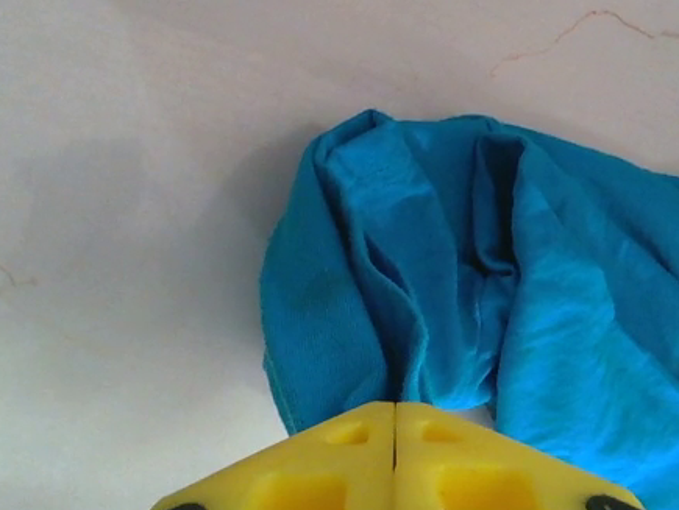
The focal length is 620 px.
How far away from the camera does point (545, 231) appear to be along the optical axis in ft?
0.689

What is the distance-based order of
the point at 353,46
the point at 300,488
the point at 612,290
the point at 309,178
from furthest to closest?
the point at 612,290 → the point at 353,46 → the point at 309,178 → the point at 300,488

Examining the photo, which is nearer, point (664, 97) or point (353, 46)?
point (353, 46)

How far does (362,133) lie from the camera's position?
0.205 m

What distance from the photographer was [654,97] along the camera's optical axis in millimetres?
274

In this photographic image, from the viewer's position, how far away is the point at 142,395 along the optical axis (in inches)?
8.14

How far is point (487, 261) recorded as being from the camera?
0.219 metres

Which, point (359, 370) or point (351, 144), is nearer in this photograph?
point (359, 370)

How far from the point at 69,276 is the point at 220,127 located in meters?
0.066

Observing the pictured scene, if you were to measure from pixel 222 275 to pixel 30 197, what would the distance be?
62 millimetres

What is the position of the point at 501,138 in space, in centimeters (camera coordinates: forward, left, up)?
(22.3, -6.1, 4.4)

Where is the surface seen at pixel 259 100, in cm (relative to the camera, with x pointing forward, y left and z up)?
(20.8, 2.7, 5.3)

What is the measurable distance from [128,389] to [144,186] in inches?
2.56

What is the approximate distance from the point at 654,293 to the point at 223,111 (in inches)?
7.76

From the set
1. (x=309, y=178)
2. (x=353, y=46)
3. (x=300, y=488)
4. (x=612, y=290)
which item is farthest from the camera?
(x=612, y=290)

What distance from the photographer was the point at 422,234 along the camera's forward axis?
0.208 m

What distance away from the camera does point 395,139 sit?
0.204 m

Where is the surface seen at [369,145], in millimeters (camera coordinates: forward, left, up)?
(200, -10, 36)

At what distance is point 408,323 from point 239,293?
8.5 cm

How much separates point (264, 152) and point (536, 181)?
98 mm

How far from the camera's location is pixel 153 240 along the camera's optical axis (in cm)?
20.2

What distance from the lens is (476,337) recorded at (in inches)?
8.66

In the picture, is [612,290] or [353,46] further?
[612,290]
